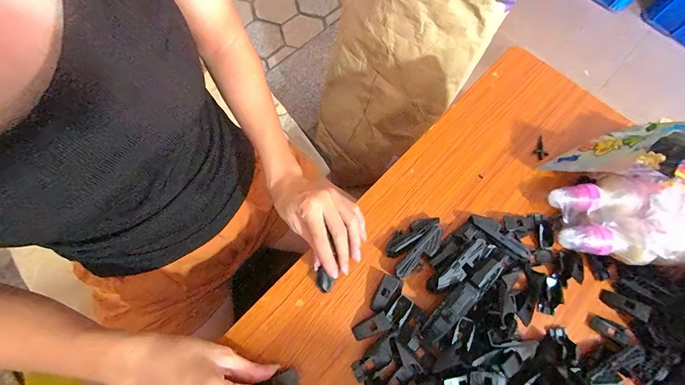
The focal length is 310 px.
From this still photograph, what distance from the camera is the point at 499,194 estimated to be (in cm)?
38.9

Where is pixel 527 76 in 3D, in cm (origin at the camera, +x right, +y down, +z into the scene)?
(26.8, -16.9, 45.0)

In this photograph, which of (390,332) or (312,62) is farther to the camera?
(312,62)

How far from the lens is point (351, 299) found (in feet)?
1.105

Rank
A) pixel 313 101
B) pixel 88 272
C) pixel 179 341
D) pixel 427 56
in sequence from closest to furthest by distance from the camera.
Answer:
pixel 179 341 < pixel 88 272 < pixel 427 56 < pixel 313 101

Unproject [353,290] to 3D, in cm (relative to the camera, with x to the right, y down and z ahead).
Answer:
(1.1, 10.8, 34.0)

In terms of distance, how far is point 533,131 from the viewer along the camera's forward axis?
416 mm

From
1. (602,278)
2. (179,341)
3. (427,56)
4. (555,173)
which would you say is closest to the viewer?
(179,341)

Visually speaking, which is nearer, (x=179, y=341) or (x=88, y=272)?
(x=179, y=341)

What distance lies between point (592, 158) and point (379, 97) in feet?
1.632

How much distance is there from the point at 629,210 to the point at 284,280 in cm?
37.9

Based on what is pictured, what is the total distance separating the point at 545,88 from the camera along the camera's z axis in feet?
1.447

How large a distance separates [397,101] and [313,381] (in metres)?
0.605

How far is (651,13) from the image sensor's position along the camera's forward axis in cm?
135.4

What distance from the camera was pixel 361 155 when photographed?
0.880m

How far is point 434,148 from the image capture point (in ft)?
1.319

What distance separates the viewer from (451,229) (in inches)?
14.62

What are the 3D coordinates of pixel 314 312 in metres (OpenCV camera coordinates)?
(-0.030, 0.128, 0.332)

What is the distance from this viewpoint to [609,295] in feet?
1.150

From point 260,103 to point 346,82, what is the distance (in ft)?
1.768

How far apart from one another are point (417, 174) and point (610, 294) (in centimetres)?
25.2

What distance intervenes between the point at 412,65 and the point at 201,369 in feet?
2.064

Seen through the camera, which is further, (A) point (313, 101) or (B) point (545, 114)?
(A) point (313, 101)
